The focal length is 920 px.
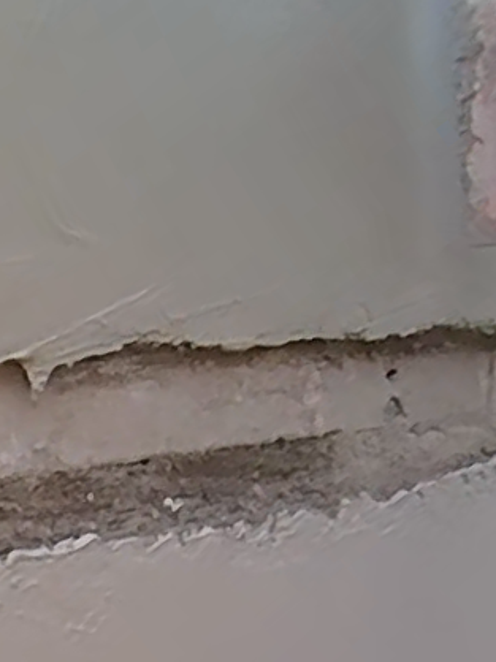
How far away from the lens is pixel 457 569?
1.02m

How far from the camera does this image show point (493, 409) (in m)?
0.71

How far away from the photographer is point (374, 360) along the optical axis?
1.924 ft

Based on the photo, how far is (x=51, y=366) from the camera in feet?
1.25

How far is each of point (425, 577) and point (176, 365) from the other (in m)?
0.69

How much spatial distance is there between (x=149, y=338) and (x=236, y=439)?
9.3 cm

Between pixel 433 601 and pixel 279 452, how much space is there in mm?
610

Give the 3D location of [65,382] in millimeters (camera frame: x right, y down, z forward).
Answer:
(-80, 23, 396)

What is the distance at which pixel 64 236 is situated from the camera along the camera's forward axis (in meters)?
0.38

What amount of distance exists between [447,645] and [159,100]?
2.631 ft

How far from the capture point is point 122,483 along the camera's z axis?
42.6 cm

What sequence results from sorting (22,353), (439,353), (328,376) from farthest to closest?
(439,353), (328,376), (22,353)

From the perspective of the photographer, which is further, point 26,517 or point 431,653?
point 431,653

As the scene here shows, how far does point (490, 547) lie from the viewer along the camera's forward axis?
0.99 meters

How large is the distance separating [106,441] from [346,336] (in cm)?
18.2

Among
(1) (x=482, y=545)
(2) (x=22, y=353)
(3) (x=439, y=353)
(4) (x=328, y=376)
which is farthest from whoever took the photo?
(1) (x=482, y=545)

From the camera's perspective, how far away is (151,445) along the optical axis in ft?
1.44

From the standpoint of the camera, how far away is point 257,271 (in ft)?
1.59

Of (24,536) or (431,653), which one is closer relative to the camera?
(24,536)

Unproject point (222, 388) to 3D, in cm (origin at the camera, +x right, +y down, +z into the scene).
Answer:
(-1.4, 3.0, 47.6)

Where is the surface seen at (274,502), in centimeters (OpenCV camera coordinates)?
(1.4, 9.4, 50.5)

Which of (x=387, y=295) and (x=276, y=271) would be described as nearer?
(x=276, y=271)

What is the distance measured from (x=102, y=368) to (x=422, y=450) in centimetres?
29.3
